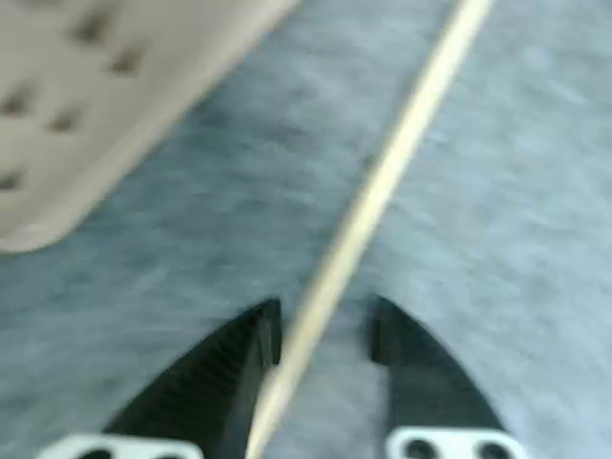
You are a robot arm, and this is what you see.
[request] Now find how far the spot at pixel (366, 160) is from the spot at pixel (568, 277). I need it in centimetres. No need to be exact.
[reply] about 7 cm
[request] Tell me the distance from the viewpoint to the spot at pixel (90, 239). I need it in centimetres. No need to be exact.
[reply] about 12 cm
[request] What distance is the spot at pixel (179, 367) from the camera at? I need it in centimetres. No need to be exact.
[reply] about 10 cm
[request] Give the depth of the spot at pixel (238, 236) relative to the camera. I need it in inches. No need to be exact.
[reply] about 5 in
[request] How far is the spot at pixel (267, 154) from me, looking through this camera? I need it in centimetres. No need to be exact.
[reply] about 12 cm
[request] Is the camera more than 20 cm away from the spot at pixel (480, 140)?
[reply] no
